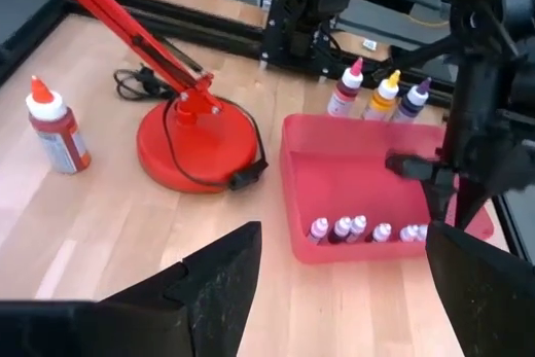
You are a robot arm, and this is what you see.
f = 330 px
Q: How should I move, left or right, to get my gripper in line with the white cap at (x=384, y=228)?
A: right
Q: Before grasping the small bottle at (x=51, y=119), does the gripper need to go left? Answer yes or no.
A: Yes.
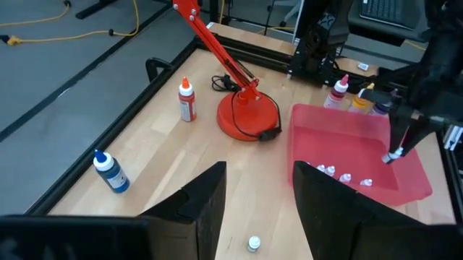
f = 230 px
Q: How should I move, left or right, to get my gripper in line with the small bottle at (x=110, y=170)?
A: left
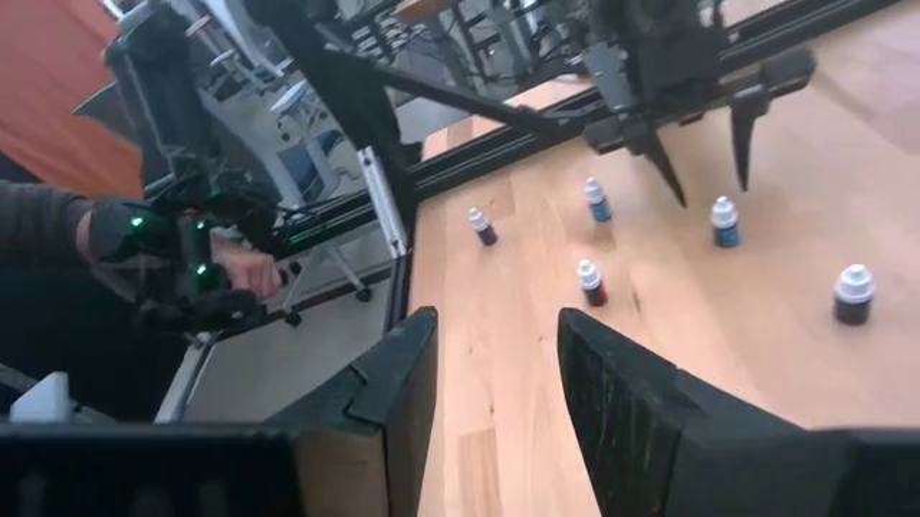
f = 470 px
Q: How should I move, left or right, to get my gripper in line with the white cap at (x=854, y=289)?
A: right
